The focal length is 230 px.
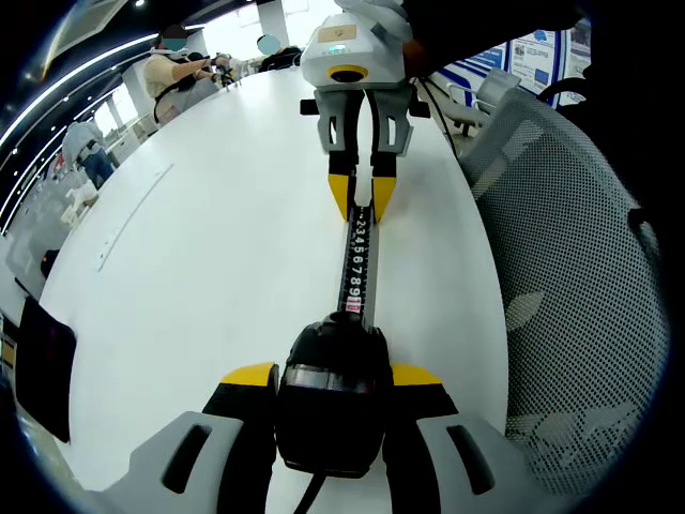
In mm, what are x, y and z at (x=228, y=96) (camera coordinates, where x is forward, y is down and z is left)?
(796, -787, 523)

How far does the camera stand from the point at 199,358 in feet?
0.535

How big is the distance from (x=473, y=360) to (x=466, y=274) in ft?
0.265

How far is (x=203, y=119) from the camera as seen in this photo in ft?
1.990

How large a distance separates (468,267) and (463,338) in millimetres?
72

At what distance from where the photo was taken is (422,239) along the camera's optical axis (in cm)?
21.6

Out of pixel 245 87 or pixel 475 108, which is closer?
pixel 245 87

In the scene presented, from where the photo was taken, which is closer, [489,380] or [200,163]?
[489,380]

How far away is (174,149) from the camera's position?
0.472 meters

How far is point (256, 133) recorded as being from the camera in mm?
410

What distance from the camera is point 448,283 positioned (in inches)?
7.36

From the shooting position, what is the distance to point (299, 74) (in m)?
0.888

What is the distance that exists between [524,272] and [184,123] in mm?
1111

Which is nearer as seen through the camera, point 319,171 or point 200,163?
point 319,171

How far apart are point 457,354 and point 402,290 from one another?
0.073 m

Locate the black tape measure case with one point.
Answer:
(332, 422)

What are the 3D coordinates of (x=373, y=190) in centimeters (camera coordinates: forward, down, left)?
(20.0, -6.4, -3.3)

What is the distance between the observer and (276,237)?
0.232 meters
